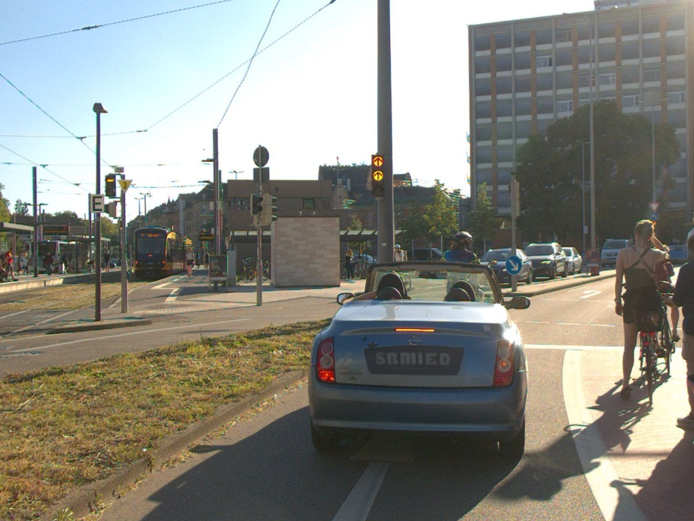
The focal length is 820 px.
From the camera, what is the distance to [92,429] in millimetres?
6542

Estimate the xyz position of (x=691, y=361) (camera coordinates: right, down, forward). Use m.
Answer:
(3.01, 0.85, 6.97)

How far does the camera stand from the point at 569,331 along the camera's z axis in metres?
15.3

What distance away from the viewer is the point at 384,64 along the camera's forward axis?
1639cm

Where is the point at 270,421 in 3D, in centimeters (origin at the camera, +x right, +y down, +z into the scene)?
(-68, 138, 742)

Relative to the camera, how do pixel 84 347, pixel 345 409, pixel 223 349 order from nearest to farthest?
pixel 345 409, pixel 223 349, pixel 84 347

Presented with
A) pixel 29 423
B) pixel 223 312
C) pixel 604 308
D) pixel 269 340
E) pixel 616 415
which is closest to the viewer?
pixel 29 423

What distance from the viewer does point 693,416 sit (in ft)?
23.2

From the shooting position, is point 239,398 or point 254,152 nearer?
point 239,398

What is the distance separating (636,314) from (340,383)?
402 cm

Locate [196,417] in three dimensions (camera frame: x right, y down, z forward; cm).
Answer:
(-124, 124, 694)

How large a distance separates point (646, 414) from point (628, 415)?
159 mm

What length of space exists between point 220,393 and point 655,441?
161 inches

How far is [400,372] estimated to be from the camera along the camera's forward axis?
19.3ft

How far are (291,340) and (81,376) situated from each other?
3.88 m

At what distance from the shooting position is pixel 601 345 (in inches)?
512

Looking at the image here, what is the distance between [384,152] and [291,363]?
7078mm

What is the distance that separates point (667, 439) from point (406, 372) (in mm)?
2414

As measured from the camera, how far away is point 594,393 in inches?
344

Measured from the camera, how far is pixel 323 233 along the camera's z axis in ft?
114

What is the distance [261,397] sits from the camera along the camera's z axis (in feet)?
26.8

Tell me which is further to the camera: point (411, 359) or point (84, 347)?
point (84, 347)
